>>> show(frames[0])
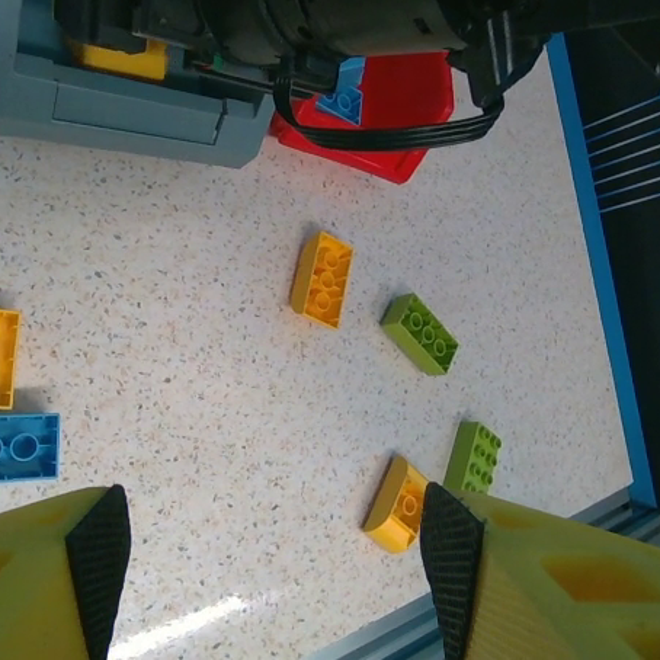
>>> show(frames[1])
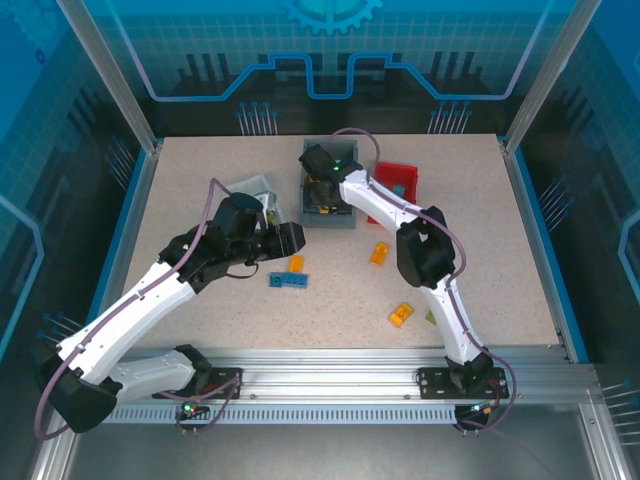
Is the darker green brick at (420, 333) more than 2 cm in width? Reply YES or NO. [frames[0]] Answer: YES
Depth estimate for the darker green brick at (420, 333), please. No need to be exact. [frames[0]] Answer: 44 cm
